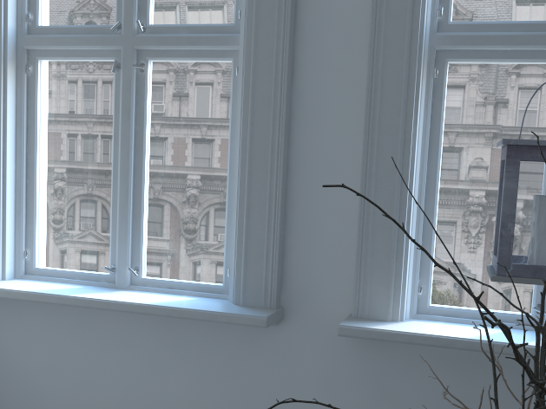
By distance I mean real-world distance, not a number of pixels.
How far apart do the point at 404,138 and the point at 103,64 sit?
4.35 feet

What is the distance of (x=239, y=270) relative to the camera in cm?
299

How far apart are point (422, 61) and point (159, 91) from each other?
42.7 inches

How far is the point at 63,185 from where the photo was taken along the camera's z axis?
3.35m

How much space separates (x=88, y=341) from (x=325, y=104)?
142 cm

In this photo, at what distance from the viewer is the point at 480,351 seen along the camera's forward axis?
2.59m

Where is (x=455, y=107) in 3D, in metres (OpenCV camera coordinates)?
(0.67, -0.36, 2.88)

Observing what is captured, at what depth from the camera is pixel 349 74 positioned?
114 inches

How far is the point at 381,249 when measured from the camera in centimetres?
283

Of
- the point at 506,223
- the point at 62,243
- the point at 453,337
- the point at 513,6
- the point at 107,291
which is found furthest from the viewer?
the point at 62,243

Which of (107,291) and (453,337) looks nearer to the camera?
(453,337)

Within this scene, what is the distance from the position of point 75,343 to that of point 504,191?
216cm

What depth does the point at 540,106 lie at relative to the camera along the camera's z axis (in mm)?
2798

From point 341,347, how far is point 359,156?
0.73 m

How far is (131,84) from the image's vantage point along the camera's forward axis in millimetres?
3187

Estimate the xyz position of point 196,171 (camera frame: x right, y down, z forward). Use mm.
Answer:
(-315, -136, 3177)

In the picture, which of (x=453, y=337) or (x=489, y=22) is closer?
(x=453, y=337)

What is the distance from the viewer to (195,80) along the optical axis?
3.16 meters

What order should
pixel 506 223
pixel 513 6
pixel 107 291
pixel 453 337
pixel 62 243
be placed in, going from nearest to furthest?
pixel 506 223 → pixel 453 337 → pixel 513 6 → pixel 107 291 → pixel 62 243

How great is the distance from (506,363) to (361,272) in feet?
2.02

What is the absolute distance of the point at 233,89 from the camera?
122 inches

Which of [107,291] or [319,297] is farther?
[107,291]

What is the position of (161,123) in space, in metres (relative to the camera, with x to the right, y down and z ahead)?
(-0.47, -0.34, 3.21)
